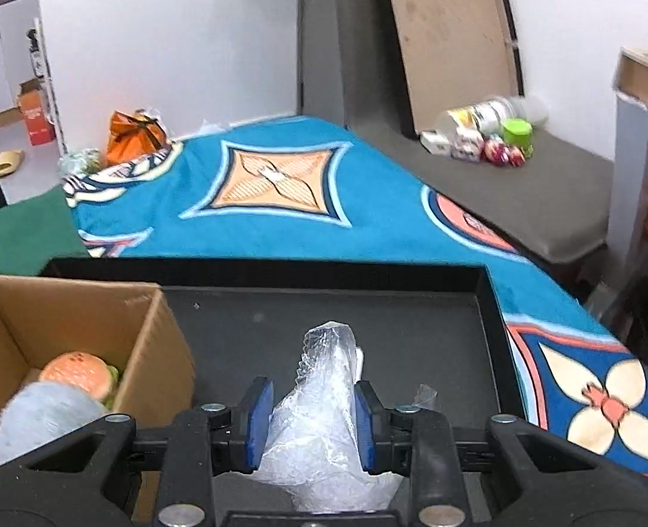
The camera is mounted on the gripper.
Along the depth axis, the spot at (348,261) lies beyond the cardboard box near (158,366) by 13.8 centimeters.
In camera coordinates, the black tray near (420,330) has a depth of 34.5 centimeters.
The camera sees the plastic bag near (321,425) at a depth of 11.8 centimeters.
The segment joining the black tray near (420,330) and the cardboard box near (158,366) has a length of 20.6 centimeters.
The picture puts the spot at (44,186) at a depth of 142.9 centimeters.
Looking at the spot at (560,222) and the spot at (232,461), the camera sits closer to the spot at (232,461).
